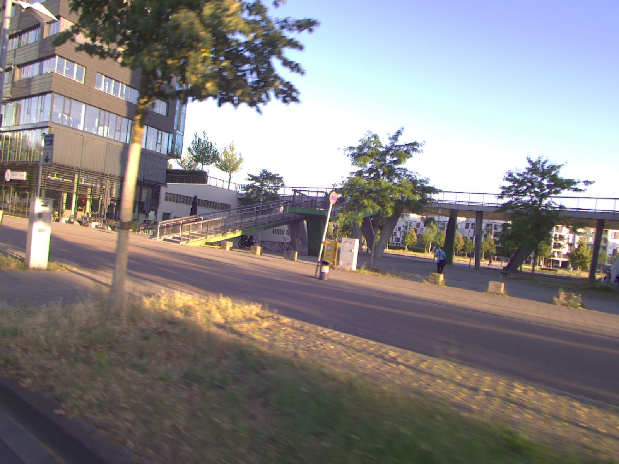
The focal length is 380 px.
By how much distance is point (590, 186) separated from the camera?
92.2 feet

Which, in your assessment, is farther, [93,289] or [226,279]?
[226,279]

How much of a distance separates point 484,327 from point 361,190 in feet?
45.7

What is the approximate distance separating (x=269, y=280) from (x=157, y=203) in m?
34.9

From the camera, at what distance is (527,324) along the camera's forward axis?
967 cm

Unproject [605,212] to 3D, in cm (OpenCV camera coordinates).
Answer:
(2474, -152, 3195)

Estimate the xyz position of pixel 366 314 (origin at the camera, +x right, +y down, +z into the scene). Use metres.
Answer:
(1.34, 1.87, 8.95)

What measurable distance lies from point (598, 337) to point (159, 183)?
4252 cm

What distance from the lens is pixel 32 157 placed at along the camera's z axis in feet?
116

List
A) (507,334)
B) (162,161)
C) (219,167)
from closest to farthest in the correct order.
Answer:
(507,334) → (162,161) → (219,167)

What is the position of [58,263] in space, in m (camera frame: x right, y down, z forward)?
(-7.22, 0.86, 10.96)

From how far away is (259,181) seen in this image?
142ft

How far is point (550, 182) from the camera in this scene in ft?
92.1

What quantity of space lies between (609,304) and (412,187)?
35.4 feet

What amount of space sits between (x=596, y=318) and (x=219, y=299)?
457 inches

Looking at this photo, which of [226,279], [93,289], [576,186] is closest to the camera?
[93,289]

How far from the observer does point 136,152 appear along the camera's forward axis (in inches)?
181

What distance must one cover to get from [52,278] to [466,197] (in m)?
36.7

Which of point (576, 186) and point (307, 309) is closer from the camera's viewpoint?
point (307, 309)

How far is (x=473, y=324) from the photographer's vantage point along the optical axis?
9.08 m

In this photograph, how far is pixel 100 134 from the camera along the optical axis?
38.4m

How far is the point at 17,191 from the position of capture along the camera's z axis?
120 feet

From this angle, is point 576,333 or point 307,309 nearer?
point 307,309
